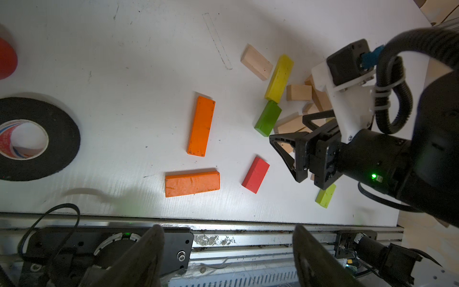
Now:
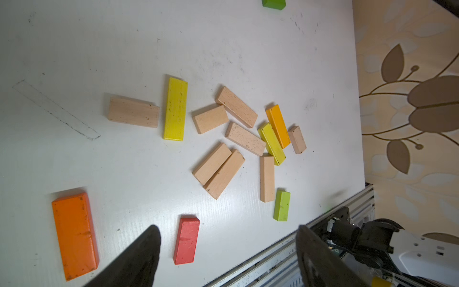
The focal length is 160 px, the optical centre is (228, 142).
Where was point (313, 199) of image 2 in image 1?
[349, 206]
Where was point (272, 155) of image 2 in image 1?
hidden
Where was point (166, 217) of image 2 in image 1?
[248, 149]
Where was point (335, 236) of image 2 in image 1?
[362, 250]
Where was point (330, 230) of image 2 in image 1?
[357, 242]
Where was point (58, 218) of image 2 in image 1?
[198, 109]
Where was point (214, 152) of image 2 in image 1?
[292, 120]
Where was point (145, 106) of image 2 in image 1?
[266, 61]
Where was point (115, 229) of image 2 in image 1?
[218, 138]
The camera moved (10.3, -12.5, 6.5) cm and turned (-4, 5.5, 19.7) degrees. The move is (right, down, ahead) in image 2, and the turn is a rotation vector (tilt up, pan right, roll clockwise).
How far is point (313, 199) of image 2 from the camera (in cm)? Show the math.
In image 1: (349, 206)
Lens distortion: small
Without the rotation = (349, 206) rotated by (4, -5.5, -19.7) degrees = (336, 152)
Parallax in y = 152 - 199 = -47 px
Pixels from centre = 152 - 142 = 10 px
Depth = (focal length · move down - pixels from centre · move ahead) / parallax = (160 · (-12.5) - 10 · 6.5) / (-47) = (-2000 - 65) / (-47) = -2065 / (-47) = 43.9 cm
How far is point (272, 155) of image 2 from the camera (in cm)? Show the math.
In image 1: hidden, so can't triangulate
Estimated depth ≈ 34.6 cm
